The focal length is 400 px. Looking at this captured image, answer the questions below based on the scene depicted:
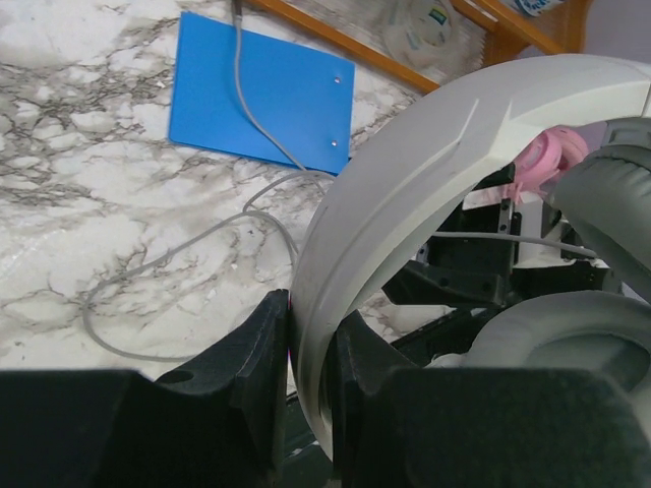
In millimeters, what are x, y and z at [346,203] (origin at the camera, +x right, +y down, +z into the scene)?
(5, -12, 109)

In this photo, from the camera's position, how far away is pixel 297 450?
0.506 m

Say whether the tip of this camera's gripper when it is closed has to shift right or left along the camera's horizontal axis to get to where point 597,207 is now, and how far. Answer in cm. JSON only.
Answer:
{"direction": "right", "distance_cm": 9.9}

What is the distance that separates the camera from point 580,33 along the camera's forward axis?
1.844 feet

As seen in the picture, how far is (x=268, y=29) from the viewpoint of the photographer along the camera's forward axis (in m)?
0.514

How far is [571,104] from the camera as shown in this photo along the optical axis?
93 millimetres

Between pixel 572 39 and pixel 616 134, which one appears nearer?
pixel 616 134

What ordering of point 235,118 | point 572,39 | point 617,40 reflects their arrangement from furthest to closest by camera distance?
point 617,40 → point 572,39 → point 235,118

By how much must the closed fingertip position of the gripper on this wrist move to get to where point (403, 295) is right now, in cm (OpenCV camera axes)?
(7.3, 2.3, 20.9)

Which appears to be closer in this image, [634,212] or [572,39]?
[634,212]

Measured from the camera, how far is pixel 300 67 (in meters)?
0.517

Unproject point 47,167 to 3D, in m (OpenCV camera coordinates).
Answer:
(-0.281, -0.081, 0.393)

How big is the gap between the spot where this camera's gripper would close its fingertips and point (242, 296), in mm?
351

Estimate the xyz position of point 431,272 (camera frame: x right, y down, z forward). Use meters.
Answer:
(0.083, 0.020, 0.324)

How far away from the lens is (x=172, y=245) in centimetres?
44.7

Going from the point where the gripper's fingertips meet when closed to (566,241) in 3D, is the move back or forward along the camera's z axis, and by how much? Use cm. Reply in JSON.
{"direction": "forward", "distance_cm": 15.7}

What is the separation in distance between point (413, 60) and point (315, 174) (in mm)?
240

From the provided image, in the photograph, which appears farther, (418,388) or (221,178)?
(221,178)

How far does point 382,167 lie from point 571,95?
0.152 feet

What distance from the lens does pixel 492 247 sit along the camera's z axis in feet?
1.078

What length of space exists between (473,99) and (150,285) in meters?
0.414

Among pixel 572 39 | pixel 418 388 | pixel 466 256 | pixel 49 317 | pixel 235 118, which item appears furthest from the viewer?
pixel 572 39

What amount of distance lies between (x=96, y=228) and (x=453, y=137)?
418 millimetres

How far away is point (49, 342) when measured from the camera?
1.271ft

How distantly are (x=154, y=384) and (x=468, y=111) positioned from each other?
0.299ft

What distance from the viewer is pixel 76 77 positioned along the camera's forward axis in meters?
0.409

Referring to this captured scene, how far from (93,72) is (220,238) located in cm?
21.9
